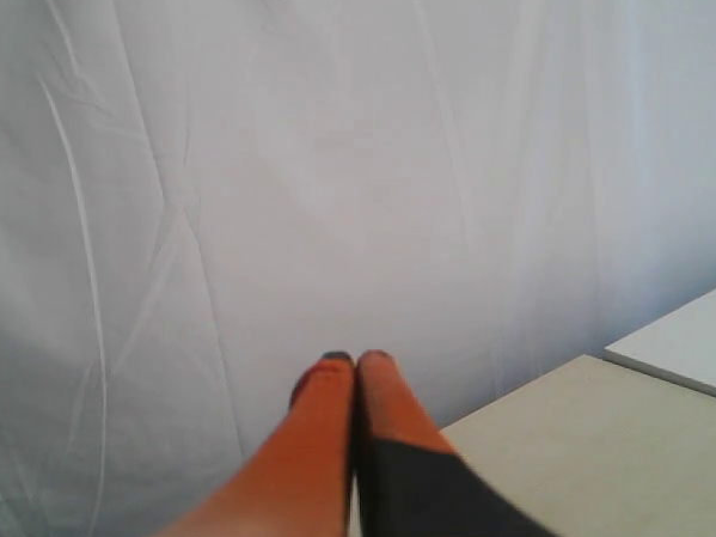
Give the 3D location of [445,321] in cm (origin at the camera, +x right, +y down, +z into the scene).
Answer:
(14.3, 8.6, 97.0)

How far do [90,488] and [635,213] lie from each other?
1.05 m

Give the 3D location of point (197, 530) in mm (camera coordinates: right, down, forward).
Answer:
(-16, 27, 62)

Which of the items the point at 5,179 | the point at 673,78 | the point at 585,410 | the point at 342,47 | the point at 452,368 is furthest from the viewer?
the point at 673,78

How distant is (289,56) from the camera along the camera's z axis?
0.73m

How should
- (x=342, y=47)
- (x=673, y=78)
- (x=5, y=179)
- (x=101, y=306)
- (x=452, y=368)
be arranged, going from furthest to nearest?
(x=673, y=78) → (x=452, y=368) → (x=342, y=47) → (x=101, y=306) → (x=5, y=179)

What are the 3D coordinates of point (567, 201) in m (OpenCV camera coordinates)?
(0.374, -0.120, 1.057)

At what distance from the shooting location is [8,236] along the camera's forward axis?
0.62 metres

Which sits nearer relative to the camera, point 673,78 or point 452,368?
point 452,368

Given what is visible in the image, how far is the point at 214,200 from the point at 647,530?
0.61 meters

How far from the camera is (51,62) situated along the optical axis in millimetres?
600

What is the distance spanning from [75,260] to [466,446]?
55.2 cm

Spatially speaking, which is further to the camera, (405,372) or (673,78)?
(673,78)

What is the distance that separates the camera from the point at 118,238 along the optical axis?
2.218 ft

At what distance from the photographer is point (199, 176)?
70.6 cm

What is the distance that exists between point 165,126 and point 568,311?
0.81 m

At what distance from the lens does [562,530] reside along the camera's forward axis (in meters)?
0.66

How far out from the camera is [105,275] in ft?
2.23

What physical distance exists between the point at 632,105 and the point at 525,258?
1.205ft

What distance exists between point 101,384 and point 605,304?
0.93 m

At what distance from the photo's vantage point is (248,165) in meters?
0.73

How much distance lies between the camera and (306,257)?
2.655 feet

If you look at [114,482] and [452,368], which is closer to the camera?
[114,482]
